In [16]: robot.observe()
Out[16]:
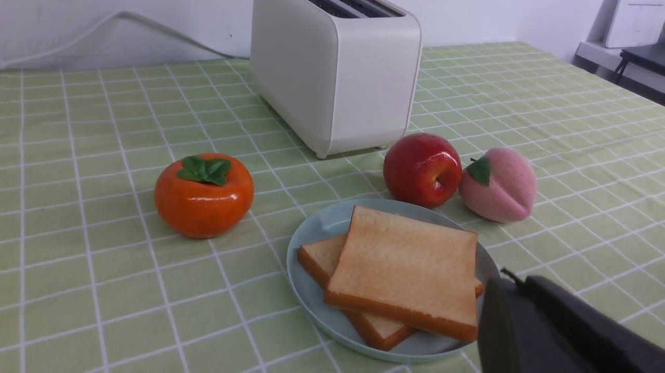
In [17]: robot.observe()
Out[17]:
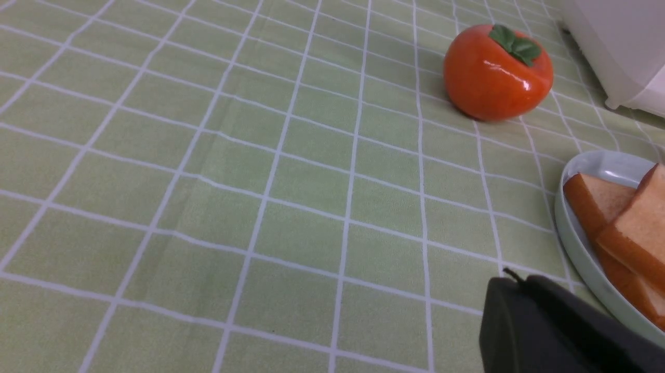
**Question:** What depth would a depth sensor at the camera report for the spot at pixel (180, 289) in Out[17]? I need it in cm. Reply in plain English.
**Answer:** The depth of the spot at pixel (180, 289) in Out[17] is 19.8cm.

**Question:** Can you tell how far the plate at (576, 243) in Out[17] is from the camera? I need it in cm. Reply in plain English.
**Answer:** From where the picture was taken, the plate at (576, 243) in Out[17] is about 27.8cm away.

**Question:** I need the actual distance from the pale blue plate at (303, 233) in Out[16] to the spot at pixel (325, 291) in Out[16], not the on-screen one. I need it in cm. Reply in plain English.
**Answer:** The vector from the pale blue plate at (303, 233) in Out[16] to the spot at pixel (325, 291) in Out[16] has a length of 6.4cm.

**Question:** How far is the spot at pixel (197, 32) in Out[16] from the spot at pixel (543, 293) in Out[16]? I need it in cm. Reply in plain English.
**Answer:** Taking depth into account, the spot at pixel (197, 32) in Out[16] and the spot at pixel (543, 293) in Out[16] are 75.7cm apart.

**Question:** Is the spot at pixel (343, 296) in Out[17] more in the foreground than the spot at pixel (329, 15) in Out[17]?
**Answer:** yes

